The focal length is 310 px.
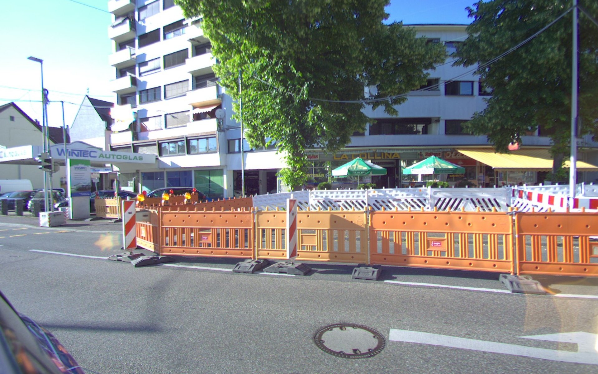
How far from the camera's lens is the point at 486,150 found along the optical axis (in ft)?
67.2

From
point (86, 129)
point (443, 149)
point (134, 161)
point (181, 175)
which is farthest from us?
point (86, 129)

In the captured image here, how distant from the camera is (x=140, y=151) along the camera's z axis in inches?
1177

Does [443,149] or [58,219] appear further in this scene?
[443,149]

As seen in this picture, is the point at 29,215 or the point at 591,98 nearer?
the point at 591,98

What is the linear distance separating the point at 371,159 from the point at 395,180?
2554 millimetres

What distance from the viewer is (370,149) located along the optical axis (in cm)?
2067

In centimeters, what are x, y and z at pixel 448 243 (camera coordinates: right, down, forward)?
(384, 140, 775)

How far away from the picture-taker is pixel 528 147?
21.4 meters

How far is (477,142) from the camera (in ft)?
70.6

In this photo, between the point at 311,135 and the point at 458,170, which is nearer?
the point at 311,135

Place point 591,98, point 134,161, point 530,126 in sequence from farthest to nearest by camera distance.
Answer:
point 134,161
point 530,126
point 591,98

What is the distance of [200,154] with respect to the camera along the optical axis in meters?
26.0

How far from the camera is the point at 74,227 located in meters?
13.9

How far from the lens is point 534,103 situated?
1137 cm

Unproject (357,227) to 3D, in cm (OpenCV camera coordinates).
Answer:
(110, 71, 545)

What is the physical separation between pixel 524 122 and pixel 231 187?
20.1 metres

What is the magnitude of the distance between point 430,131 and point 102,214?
21.0m

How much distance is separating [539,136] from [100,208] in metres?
28.6

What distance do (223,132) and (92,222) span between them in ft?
41.2

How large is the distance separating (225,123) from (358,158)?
483 inches

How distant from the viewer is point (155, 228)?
6.63 meters

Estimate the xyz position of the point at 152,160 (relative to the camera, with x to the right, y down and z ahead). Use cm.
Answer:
(-1265, -219, 2766)
